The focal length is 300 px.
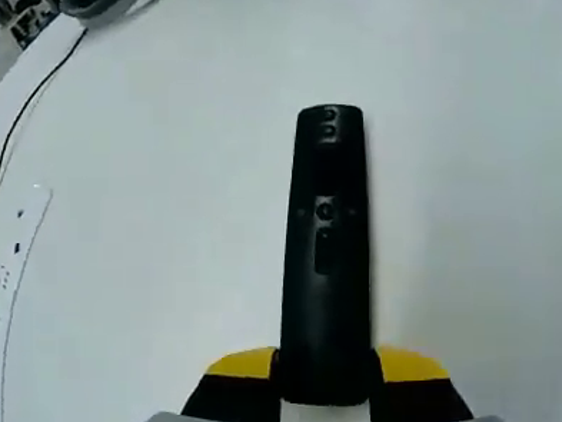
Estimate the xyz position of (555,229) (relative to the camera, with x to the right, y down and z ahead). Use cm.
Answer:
(15.5, 1.3, 12.0)

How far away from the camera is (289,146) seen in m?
0.174

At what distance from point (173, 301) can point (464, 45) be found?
0.280m

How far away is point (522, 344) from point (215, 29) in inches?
13.32

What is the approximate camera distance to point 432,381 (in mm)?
71

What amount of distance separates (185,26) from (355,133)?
0.244m

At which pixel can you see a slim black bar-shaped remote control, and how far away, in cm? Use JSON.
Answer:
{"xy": [326, 246], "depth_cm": 12.0}

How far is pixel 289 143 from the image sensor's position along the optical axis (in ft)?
0.574

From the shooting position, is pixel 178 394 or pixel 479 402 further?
pixel 178 394

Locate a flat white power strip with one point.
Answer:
(13,261)

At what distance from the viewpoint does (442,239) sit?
0.442ft

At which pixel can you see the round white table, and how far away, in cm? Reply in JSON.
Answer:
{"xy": [529, 146], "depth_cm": 14.3}

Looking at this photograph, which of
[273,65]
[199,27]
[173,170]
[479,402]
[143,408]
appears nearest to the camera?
[479,402]

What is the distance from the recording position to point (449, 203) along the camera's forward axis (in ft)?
0.463

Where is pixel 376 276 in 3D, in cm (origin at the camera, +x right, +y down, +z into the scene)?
(4.4, 3.1, 13.5)

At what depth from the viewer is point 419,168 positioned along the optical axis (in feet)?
0.502

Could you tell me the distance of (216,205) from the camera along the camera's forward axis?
16.8 centimetres

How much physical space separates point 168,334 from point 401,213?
0.450 feet

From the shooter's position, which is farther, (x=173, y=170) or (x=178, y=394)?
(x=173, y=170)

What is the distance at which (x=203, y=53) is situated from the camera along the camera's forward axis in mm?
234
